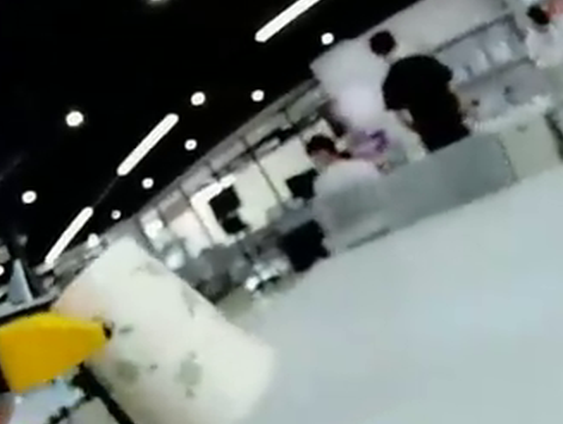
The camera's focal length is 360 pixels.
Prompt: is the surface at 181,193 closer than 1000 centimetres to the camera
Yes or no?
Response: yes

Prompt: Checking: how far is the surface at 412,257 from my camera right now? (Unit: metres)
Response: 0.827 metres

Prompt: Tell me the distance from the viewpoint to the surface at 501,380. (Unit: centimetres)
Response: 30.4 centimetres

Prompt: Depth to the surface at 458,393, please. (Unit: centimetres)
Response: 32.3 centimetres

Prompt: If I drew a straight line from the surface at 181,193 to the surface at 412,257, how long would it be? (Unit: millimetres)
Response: 5470 millimetres

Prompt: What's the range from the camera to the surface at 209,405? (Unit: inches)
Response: 4.8 inches

